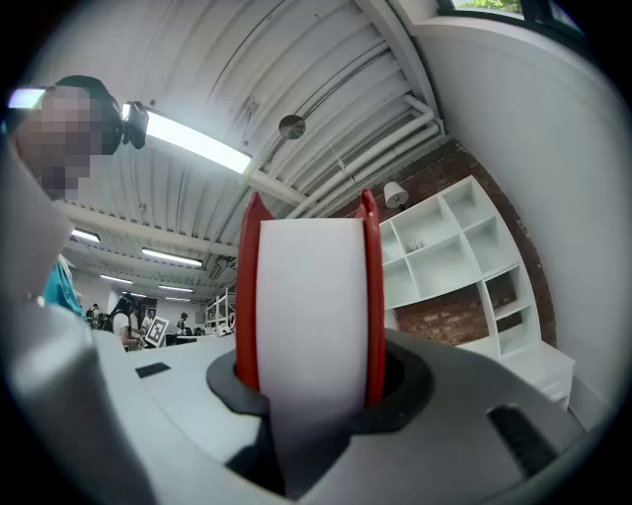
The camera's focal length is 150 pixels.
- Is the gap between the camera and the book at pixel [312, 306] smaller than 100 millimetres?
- Yes.
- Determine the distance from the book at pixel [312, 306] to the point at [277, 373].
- 41 millimetres.
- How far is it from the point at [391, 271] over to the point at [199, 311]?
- 5940 millimetres.
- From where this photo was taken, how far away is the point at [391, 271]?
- 1206 millimetres.
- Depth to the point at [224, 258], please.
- 3322 millimetres.
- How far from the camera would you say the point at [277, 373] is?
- 62 millimetres.
